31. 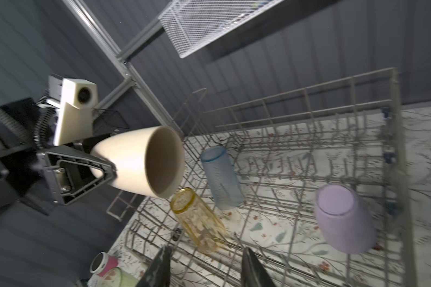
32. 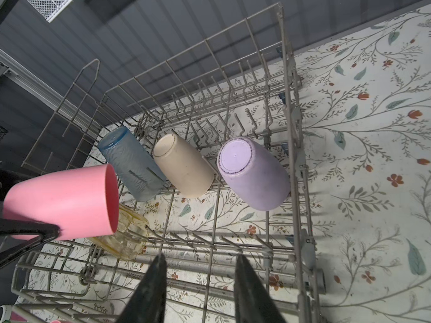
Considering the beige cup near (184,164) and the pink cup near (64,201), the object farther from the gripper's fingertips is the beige cup.
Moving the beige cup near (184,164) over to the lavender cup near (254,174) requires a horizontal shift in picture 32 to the right.
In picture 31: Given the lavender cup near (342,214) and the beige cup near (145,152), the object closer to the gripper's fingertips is the beige cup.
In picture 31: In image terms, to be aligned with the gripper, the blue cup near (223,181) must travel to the left.
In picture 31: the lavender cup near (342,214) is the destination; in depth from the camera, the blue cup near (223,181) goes closer
